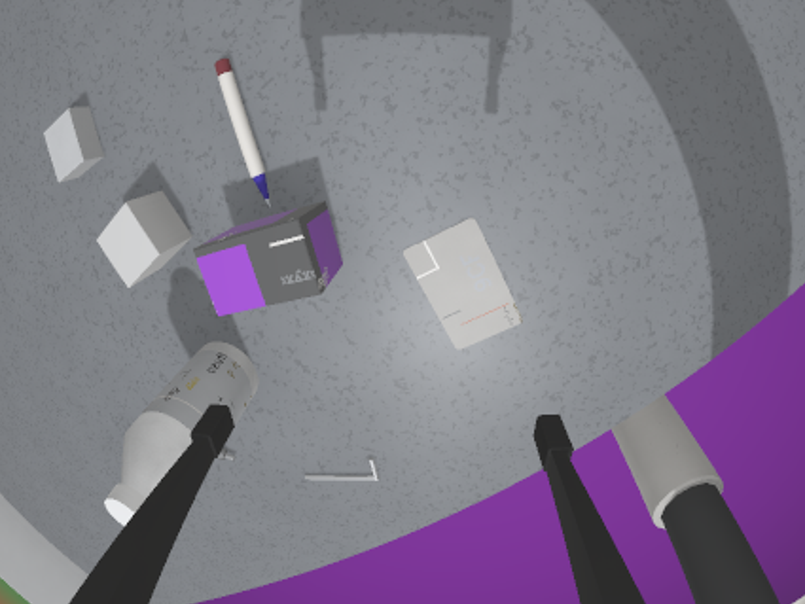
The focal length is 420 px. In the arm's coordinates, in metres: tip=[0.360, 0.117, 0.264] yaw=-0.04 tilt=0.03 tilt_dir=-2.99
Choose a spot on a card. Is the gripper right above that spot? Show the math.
Card: pixel (463, 284)
Where the gripper would land: (416, 251)
Gap right in the image ≈ 0.033 m
Gap up in the image ≈ -0.024 m
Image right, in the arm's axes = (cos(yaw), sin(yaw)) = (cos(-0.04), sin(-0.04)) = (0.999, -0.040)
Image up, in the arm's axes = (-sin(yaw), cos(yaw)) = (0.040, 0.999)
Move = gap right · image right + gap up · image up = 0.033 · (0.999, -0.040) + (-0.024) · (0.040, 0.999) = (0.032, -0.025) m
Target = tip + move = (0.360, 0.117) + (0.032, -0.025) = (0.392, 0.092) m
Length of the move = √(0.032² + (-0.025)²) = 0.041 m
Lined up (within 0.02 m)? 0.041 ≥ 0.02, so no
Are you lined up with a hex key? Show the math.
Hex key: pixel (351, 478)
Where the gripper would land: (416, 251)
Gap right in the image ≈ -0.060 m
Gap up in the image ≈ -0.218 m
Image right, in the arm's axes = (cos(yaw), sin(yaw)) = (cos(-0.04), sin(-0.04)) = (0.999, -0.040)
Image up, in the arm's axes = (-sin(yaw), cos(yaw)) = (0.040, 0.999)
Move = gap right · image right + gap up · image up = -0.060 · (0.999, -0.040) + (-0.218) · (0.040, 0.999) = (-0.069, -0.215) m
Target = tip + move = (0.360, 0.117) + (-0.069, -0.215) = (0.291, -0.098) m
Length of the move = √((-0.069)² + (-0.215)²) = 0.226 m
Lined up (within 0.02 m)? 0.226 ≥ 0.02, so no
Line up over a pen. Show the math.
Pen: pixel (241, 125)
Where the gripper would land: (416, 251)
Gap right in the image ≈ -0.117 m
Gap up in the image ≈ 0.089 m
Image right, in the arm's axes = (cos(yaw), sin(yaw)) = (cos(-0.04), sin(-0.04)) = (0.999, -0.040)
Image up, in the arm's axes = (-sin(yaw), cos(yaw)) = (0.040, 0.999)
Move = gap right · image right + gap up · image up = -0.117 · (0.999, -0.040) + 0.089 · (0.040, 0.999) = (-0.113, 0.094) m
Target = tip + move = (0.360, 0.117) + (-0.113, 0.094) = (0.247, 0.211) m
Length of the move = √((-0.113)² + 0.094²) = 0.147 m
Already lined up (within 0.02 m)? 0.147 ≥ 0.02, so no
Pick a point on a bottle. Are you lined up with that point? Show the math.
Bottle: pixel (175, 421)
Where the gripper would land: (416, 251)
Gap right in the image ≈ -0.149 m
Gap up in the image ≈ -0.083 m
Image right, in the arm's axes = (cos(yaw), sin(yaw)) = (cos(-0.04), sin(-0.04)) = (0.999, -0.040)
Image up, in the arm's axes = (-sin(yaw), cos(yaw)) = (0.040, 0.999)
Move = gap right · image right + gap up · image up = -0.149 · (0.999, -0.040) + (-0.083) · (0.040, 0.999) = (-0.152, -0.077) m
Target = tip + move = (0.360, 0.117) + (-0.152, -0.077) = (0.208, 0.040) m
Length of the move = √((-0.152)² + (-0.077)²) = 0.170 m
Lined up (within 0.02 m)? 0.170 ≥ 0.02, so no
